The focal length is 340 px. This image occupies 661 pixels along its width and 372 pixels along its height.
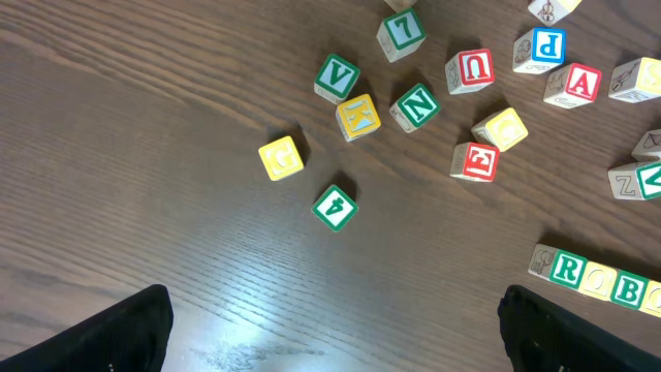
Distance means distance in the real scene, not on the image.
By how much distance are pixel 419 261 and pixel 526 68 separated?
0.208 metres

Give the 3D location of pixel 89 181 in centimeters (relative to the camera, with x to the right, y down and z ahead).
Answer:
(-22.5, -0.5, 30.7)

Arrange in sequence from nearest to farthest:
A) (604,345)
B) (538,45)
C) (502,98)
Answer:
1. (604,345)
2. (538,45)
3. (502,98)

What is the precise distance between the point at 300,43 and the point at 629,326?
42.8 cm

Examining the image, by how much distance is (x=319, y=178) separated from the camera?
31.7cm

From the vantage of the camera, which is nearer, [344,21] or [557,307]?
[557,307]

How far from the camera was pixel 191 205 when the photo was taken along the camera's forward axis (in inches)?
12.28

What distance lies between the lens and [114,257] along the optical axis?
30.9 cm

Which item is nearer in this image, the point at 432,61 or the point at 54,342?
the point at 54,342

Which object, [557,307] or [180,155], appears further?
[180,155]

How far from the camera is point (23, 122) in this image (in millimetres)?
304

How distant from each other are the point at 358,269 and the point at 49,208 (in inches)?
11.52

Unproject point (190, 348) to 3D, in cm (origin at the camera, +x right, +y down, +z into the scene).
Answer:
(-13.4, 15.3, 31.3)

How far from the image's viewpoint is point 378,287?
32.1 centimetres

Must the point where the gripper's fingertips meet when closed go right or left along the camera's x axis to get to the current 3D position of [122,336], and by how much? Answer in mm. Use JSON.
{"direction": "left", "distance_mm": 46}

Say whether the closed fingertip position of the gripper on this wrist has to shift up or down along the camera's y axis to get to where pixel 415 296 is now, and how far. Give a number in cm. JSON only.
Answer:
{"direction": "down", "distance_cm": 7.2}

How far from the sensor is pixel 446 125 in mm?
322

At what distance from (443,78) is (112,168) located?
0.323 meters

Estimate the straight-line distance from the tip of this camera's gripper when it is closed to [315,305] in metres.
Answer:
0.237

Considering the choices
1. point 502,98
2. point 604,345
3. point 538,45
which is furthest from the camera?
point 502,98

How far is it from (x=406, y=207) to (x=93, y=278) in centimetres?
30.0

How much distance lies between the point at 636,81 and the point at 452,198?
0.193 m

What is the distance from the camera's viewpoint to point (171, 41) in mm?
310

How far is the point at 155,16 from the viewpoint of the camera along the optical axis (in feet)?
1.013

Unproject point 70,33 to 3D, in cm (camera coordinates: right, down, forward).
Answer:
(-24.1, -14.1, 30.6)

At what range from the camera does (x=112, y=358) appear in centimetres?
7.2

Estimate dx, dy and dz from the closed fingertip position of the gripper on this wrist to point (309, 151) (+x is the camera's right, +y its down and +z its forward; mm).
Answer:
(-21, -67, 221)
